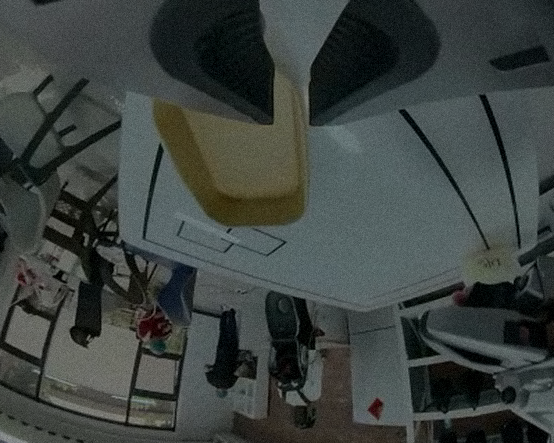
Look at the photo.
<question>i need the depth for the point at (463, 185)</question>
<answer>about 0.226 meters</answer>
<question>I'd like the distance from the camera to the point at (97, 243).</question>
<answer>about 1.333 meters</answer>
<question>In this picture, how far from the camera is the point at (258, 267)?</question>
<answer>about 0.452 meters</answer>
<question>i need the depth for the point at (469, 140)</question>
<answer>about 0.177 meters</answer>
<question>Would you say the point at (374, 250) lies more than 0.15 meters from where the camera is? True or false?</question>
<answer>true</answer>
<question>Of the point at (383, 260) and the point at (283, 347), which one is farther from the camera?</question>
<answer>the point at (283, 347)</answer>
